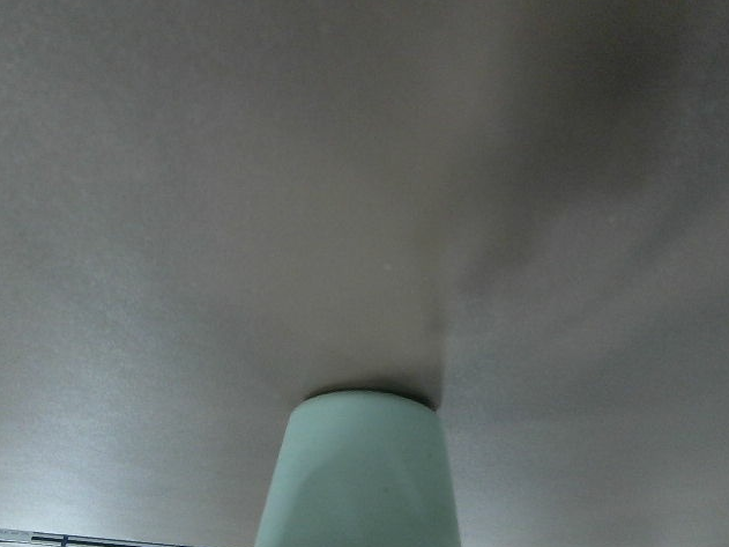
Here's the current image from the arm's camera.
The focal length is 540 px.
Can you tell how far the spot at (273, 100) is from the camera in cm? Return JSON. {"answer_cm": 8.4}
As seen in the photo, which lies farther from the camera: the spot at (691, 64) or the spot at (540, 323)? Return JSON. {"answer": "spot at (540, 323)"}
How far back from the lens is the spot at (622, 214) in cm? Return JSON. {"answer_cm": 10.1}
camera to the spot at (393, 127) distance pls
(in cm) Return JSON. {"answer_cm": 8.7}
